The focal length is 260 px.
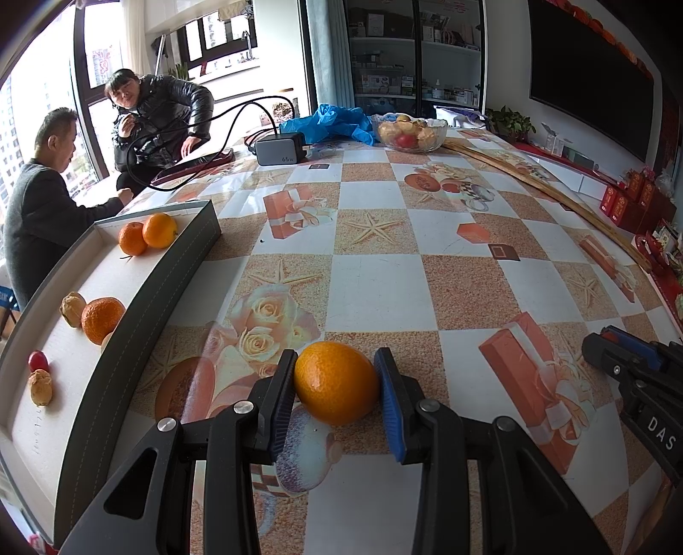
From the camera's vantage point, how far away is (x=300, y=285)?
0.543 feet

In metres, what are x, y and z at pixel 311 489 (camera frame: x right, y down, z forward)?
(-0.010, 0.081, 0.085)

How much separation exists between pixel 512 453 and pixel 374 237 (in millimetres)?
171

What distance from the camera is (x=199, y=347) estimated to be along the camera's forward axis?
0.14 m

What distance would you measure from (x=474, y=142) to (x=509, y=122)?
1.66 meters

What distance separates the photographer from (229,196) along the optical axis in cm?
27.4

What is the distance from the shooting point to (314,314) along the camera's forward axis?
15.0 cm

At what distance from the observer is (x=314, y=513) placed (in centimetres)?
7.7

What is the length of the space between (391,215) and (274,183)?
15.1 centimetres

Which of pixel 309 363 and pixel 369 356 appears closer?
pixel 309 363

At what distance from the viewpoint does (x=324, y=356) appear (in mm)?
99

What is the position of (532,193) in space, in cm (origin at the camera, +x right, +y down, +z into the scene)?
(26.2, -13.0, 25.7)

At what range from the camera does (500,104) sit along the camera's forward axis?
1292 millimetres

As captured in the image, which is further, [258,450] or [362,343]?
[362,343]

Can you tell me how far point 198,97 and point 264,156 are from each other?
3.339 feet

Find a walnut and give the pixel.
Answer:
(71, 308)

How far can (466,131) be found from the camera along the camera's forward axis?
460 mm

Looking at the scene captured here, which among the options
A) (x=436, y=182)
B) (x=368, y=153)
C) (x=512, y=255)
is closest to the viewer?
(x=512, y=255)
